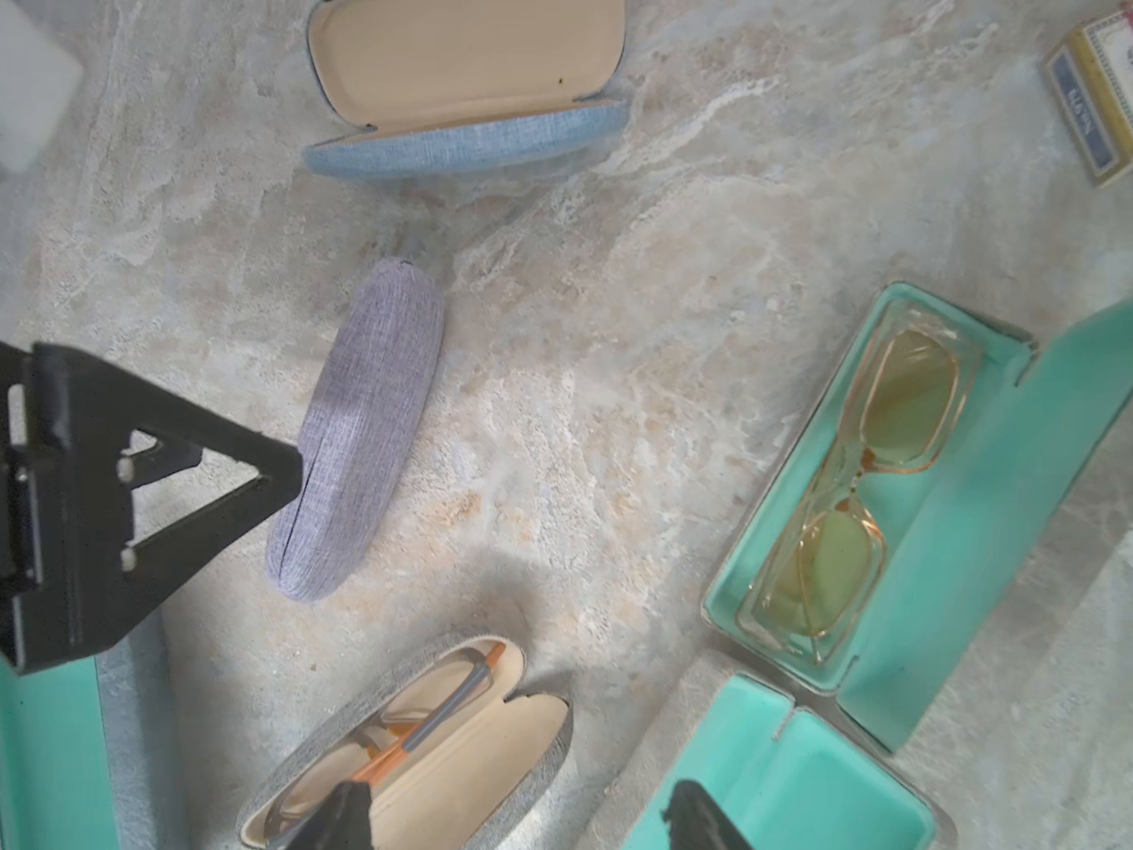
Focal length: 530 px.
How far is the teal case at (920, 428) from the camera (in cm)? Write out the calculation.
Real size ≈ 9.2 cm
Endpoints: (835, 373), (1051, 513)
Size in the image = √((1051 - 835)² + (513 - 373)²) = 257 px
Distance from the camera = focal length × real size / size in the image = 530 × 9.2 / 257 = 19.0 cm
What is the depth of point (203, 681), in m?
0.322
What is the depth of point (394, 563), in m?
0.299
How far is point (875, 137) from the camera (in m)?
0.252
